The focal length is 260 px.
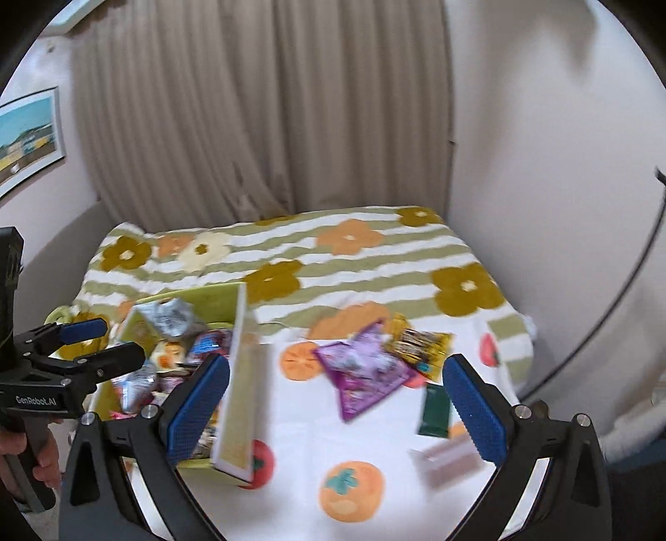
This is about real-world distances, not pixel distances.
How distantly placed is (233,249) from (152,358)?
2.414ft

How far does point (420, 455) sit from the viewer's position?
10.60 inches

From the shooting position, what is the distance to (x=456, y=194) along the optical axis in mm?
1147

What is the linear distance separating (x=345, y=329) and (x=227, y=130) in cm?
100.5

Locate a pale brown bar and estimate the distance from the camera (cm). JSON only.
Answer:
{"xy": [448, 460], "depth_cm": 23.7}

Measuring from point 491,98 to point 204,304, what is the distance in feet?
3.76

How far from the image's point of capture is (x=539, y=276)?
660mm

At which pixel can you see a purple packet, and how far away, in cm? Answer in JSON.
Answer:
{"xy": [364, 371], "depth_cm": 31.7}

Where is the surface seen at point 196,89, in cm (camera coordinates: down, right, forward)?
(-88.1, -62.2, 77.6)

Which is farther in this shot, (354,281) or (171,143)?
(171,143)

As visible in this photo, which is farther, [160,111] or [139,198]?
[139,198]

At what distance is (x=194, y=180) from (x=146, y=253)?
44.0cm

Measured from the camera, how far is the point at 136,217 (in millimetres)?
1090

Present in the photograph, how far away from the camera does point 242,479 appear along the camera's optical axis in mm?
224

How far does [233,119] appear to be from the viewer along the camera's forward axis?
901 mm

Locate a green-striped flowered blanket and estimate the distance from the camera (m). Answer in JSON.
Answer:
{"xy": [333, 258], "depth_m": 0.907}

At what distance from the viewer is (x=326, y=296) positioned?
759mm

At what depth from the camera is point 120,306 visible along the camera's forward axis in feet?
2.36

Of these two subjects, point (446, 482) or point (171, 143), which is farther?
point (171, 143)

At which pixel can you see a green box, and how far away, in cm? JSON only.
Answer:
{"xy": [239, 362], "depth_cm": 29.8}

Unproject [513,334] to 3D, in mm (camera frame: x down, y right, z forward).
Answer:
(139, 487, 558)

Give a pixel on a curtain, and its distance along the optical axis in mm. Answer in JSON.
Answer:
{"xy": [258, 104], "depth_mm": 928}

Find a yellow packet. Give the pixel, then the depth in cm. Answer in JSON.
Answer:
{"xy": [421, 343], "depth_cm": 36.8}
